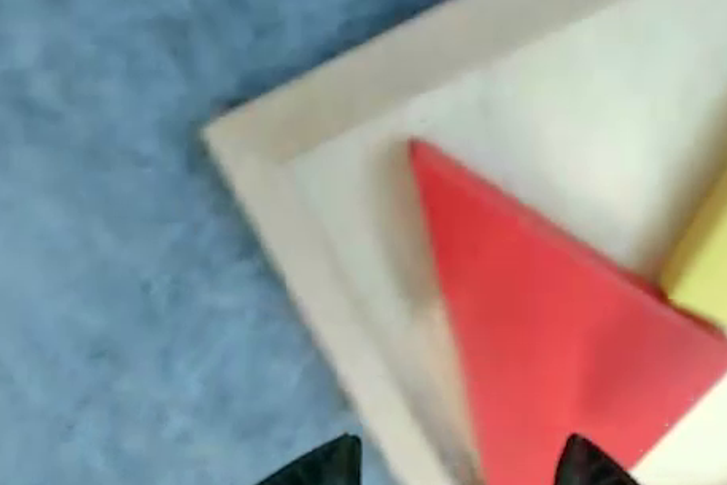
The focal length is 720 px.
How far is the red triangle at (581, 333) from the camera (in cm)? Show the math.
True size ≈ 4.0 cm
Edge pixels: (460, 362), (685, 310)
Size in pixels = √((685 - 460)² + (362 - 310)²) = 231 px
Distance from the camera = focal length · true size / size in pixels = 720 · 4.0 / 231 = 12.5 cm
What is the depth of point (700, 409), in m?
0.141
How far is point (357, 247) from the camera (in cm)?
12.9
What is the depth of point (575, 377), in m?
0.132
